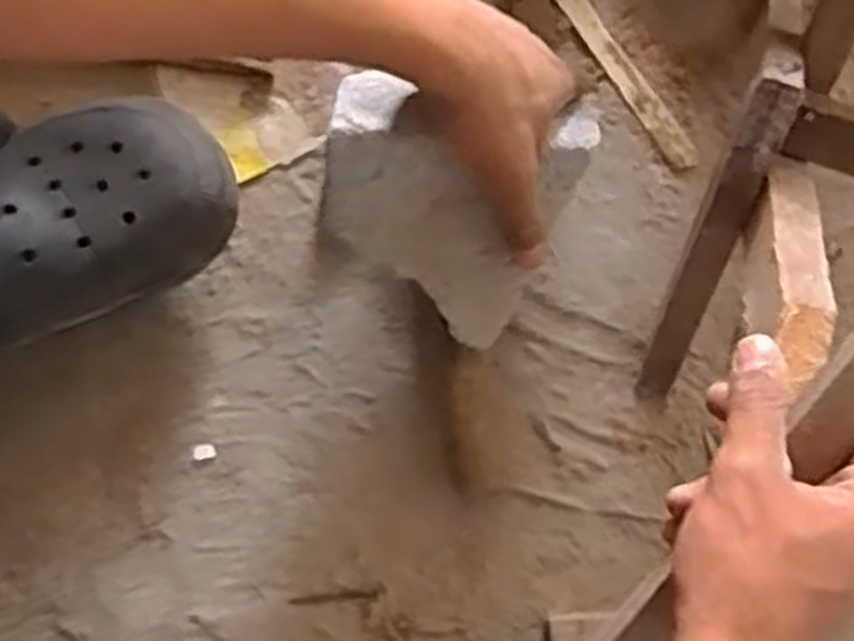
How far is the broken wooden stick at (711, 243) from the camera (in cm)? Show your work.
Opposite edges: (794, 50), (645, 399)
Actual span ≈ 20.0 cm
Span in the image = √((794 - 645)² + (399 - 50)²) = 379 px
Focal length ≈ 1070 px
Depth = focal length · actual span / span in the image = 1070 · 20.0 / 379 = 56.5 cm
